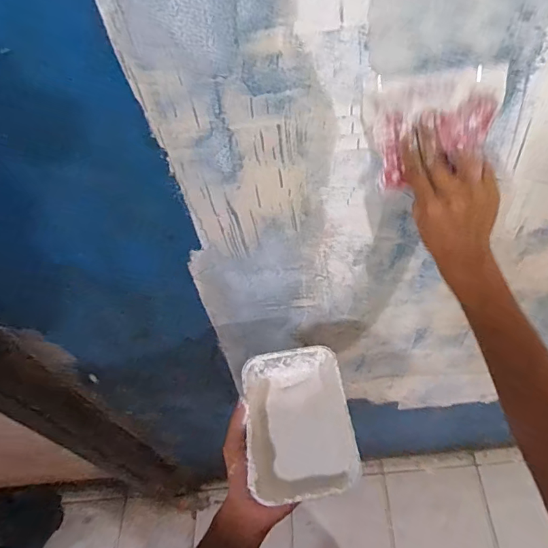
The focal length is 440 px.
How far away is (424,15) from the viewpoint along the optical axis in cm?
32.8

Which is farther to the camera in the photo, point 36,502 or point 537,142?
point 36,502

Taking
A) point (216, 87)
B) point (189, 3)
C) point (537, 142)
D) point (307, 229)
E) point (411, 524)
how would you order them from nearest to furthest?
point (189, 3), point (216, 87), point (537, 142), point (307, 229), point (411, 524)

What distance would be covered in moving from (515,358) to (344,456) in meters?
0.223

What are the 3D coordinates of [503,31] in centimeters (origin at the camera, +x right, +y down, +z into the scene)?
(18.7, -19.8, 33.4)

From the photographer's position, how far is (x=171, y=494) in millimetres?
1491

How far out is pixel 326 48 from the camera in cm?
35.1

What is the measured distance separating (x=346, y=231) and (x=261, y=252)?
0.361 feet

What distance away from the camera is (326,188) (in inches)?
18.73

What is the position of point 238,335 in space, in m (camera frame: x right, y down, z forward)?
(-0.053, 0.098, 0.733)

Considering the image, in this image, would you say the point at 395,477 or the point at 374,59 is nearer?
the point at 374,59

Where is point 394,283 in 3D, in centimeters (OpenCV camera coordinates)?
(17.5, 1.3, 61.8)

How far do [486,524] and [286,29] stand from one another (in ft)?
5.046

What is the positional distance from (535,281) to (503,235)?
5.70 inches

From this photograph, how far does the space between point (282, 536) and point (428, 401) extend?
2.357 feet

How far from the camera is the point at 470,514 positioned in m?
1.359

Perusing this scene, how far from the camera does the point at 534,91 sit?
375 mm

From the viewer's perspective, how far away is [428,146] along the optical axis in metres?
0.391

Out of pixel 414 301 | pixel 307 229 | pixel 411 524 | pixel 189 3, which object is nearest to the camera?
pixel 189 3

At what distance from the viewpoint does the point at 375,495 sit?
4.643 ft

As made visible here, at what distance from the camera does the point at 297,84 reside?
1.241 feet

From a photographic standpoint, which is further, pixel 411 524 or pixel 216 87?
pixel 411 524

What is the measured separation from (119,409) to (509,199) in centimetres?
86.9
